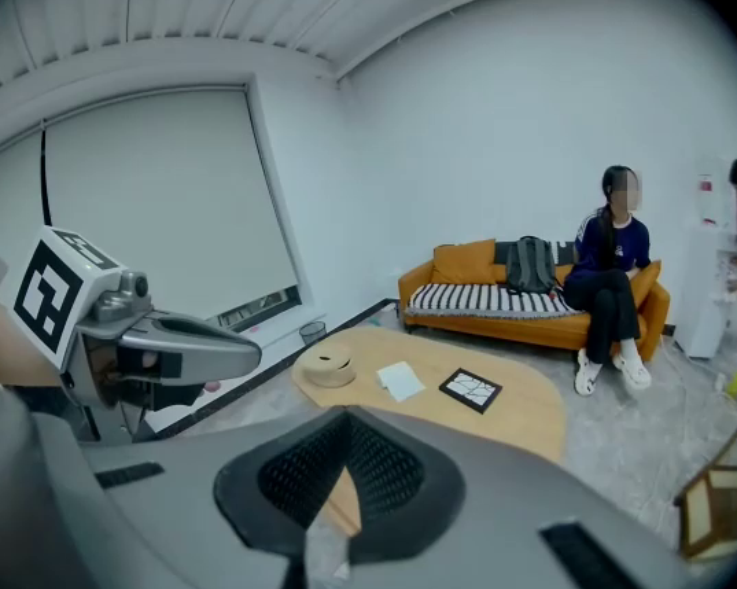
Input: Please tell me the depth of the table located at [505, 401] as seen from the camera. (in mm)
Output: Close to 477 mm.
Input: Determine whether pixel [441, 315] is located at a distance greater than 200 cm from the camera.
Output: nope
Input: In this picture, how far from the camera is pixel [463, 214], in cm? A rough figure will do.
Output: Roughly 166 cm from the viewpoint.
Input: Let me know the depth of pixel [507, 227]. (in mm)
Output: Pixel [507, 227] sits about 1467 mm away.
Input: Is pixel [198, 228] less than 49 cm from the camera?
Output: nope
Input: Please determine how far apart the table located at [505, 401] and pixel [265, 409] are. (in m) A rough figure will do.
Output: My estimate is 1.37 m.
